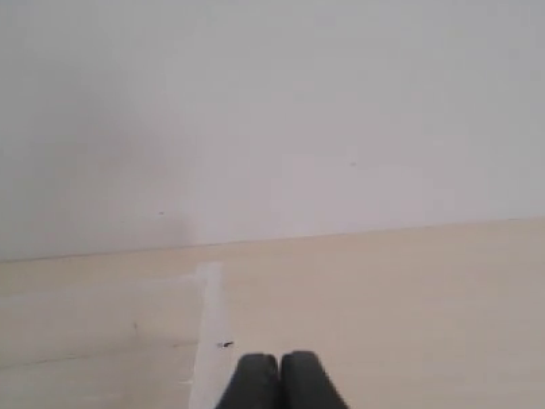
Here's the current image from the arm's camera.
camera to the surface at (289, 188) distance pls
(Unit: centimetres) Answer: 67.5 cm
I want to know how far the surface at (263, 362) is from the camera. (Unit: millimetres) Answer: 111 mm
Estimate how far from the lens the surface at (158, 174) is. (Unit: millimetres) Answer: 671 mm
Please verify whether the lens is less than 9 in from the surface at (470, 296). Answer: nope
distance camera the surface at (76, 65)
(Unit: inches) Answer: 24.3 in
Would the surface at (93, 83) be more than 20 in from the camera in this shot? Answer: yep
